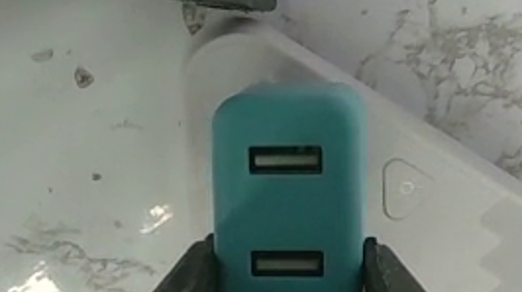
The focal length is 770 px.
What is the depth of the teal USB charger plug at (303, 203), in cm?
12.8
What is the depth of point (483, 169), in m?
0.20
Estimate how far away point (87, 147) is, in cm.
20.8
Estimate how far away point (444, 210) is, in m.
0.20
